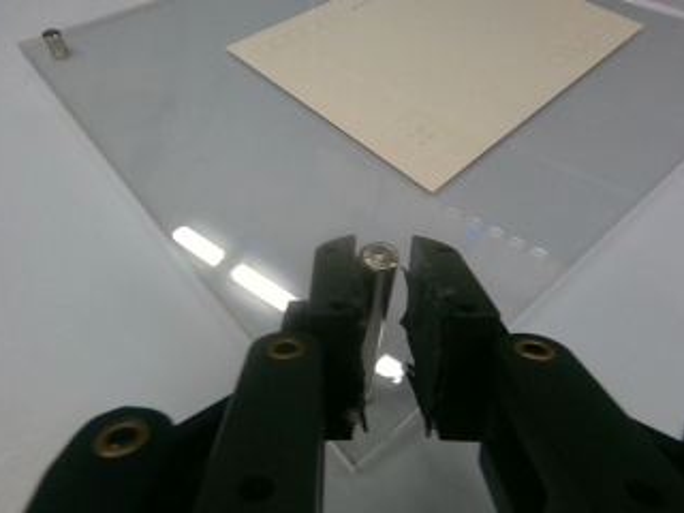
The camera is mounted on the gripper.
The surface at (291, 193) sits 7.1 inches from the camera.
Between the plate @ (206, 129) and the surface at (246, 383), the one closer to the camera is the surface at (246, 383).
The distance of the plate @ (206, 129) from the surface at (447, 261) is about 5.8 inches.
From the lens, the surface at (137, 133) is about 7.8 inches away.
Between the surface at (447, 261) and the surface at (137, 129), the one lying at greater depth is the surface at (137, 129).
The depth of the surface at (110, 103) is 8.3 inches.
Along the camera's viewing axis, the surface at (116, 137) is 7.7 inches out.
